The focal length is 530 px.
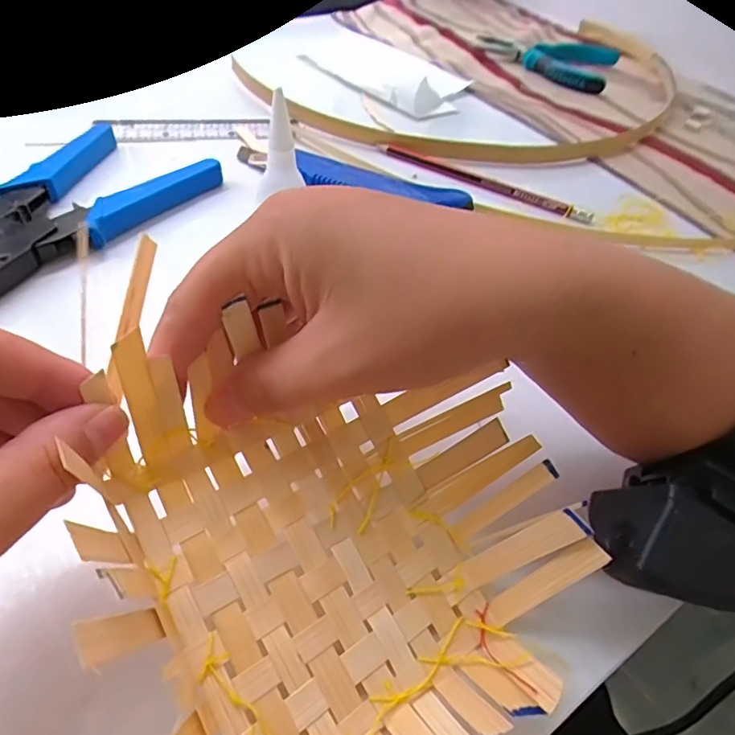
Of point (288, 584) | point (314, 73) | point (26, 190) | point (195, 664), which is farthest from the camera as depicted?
point (314, 73)

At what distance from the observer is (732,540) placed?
0.175 meters

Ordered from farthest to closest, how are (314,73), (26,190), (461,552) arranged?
(314,73) > (26,190) > (461,552)

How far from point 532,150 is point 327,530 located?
0.389 metres

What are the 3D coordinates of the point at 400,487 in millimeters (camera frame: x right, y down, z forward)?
(13, 46, 207)

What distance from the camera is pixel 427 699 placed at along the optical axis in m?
0.176

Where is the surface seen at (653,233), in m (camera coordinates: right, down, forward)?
(0.193, -0.090, 0.361)

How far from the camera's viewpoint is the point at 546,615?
0.656ft

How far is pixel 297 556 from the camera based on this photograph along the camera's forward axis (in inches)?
7.27

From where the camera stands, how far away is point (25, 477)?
0.448 feet

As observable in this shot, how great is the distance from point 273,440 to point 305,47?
0.493m

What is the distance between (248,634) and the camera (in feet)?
0.555

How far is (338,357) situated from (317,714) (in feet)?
0.365

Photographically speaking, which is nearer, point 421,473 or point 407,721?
point 407,721

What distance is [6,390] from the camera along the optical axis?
0.147m

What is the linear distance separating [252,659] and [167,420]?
0.264 feet

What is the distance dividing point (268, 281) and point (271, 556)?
93 millimetres

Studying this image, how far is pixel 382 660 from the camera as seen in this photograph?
17.8 cm

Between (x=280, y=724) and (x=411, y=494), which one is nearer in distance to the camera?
(x=280, y=724)

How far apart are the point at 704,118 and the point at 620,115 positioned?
74 millimetres

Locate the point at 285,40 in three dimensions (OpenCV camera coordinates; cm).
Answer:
(-8.6, -33.9, 55.5)

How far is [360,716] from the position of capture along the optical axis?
0.169 metres

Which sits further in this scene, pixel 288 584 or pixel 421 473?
pixel 421 473
